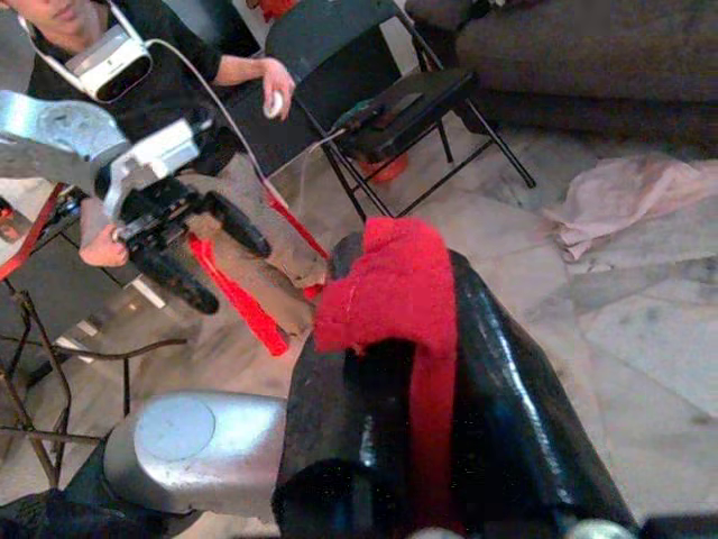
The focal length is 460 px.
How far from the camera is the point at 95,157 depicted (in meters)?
0.366

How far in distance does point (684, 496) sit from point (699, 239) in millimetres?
525

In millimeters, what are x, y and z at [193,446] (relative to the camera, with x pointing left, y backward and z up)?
(112, -305, -124)

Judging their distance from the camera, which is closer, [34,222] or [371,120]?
[34,222]

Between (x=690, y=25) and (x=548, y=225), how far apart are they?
48.5 centimetres

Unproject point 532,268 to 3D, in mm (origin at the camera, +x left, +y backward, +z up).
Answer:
(-420, -1098, -16)

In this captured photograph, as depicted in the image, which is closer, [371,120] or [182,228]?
[182,228]

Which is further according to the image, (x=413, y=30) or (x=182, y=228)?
(x=413, y=30)

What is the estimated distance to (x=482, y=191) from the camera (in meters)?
1.393

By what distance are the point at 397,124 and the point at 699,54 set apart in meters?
0.611

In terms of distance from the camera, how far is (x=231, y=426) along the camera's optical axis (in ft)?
1.042

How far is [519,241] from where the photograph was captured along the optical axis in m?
1.178

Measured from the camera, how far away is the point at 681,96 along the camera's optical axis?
3.095ft

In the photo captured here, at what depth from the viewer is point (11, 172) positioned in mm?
383

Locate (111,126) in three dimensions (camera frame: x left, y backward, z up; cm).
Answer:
(20.9, -38.0, 11.5)

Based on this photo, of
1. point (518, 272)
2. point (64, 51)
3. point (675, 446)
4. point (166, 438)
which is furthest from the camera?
point (518, 272)

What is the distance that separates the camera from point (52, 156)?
14.42 inches

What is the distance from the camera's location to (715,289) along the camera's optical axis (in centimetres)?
85.9

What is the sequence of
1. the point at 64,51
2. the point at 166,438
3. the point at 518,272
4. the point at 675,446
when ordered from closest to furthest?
the point at 166,438, the point at 675,446, the point at 64,51, the point at 518,272

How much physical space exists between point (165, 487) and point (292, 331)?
828 millimetres

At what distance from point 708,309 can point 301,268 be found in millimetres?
812

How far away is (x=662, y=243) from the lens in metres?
0.971

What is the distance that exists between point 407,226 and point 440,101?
3.669 feet
